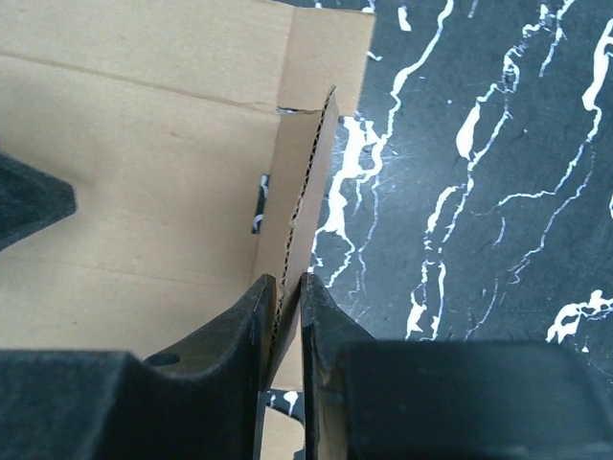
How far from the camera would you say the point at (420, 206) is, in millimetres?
215 mm

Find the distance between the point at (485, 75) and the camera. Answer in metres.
0.209 m

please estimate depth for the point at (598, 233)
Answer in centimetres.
23.1 cm

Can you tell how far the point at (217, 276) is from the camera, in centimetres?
20.7 cm

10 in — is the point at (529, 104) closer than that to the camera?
yes

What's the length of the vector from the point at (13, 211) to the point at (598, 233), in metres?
0.279 m

